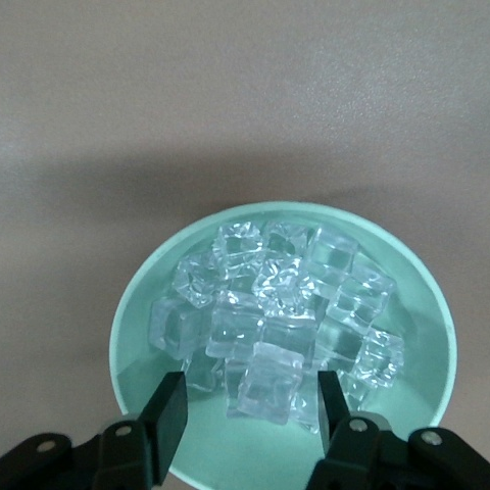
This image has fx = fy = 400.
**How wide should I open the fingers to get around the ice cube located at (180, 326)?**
Approximately 2.5cm.

